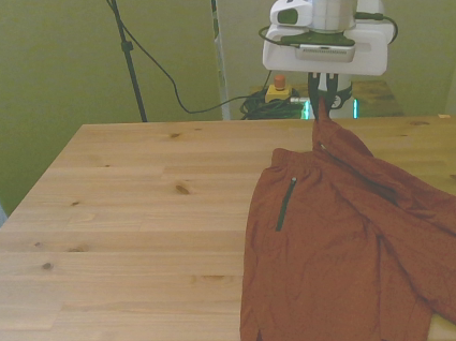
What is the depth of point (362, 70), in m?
0.666
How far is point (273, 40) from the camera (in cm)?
65.5
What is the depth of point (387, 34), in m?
0.643
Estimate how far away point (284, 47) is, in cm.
66.3
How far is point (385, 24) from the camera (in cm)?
63.4
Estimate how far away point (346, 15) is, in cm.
60.5
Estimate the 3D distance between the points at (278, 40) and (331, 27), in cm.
9.0
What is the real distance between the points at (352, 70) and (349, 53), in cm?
3.0
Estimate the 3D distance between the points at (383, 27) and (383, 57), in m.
0.045
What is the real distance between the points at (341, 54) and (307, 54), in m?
0.054
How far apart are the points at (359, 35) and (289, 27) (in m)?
0.109
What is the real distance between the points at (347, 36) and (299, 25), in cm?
7.7
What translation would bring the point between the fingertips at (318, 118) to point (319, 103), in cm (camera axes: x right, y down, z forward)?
-0.2, -2.4, -2.9
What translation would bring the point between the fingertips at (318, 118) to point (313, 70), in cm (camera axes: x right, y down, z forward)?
-1.5, -7.3, -6.9
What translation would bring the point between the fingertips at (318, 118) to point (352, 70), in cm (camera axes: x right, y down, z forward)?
4.6, -7.1, -8.0
